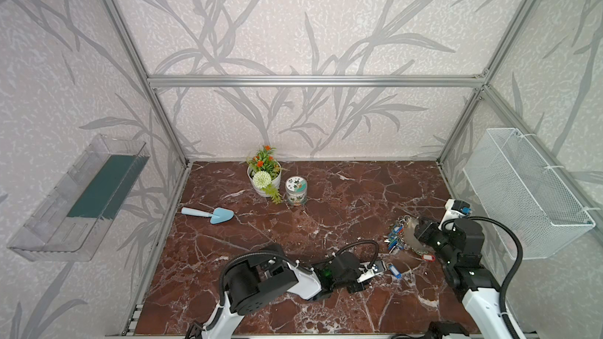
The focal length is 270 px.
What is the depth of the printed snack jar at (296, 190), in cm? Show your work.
True size ≈ 11.4 cm
Edge pixels: (296, 176), (296, 205)
Size in pixels = 205 - 176 = 29 px
Distance from the camera = focal length · true size / size in pixels = 270 · 11.4 / 29 = 106.1 cm
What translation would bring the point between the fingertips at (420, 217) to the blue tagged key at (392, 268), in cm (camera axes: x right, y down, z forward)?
-5.5, 18.3, 8.9
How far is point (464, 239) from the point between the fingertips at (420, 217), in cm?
22.4
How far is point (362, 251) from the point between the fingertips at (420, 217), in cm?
24.0
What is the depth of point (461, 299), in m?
0.573
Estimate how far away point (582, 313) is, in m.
0.661
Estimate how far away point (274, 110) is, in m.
1.095
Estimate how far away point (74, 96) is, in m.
0.685
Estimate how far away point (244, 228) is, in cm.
101.7
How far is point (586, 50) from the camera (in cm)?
65.4
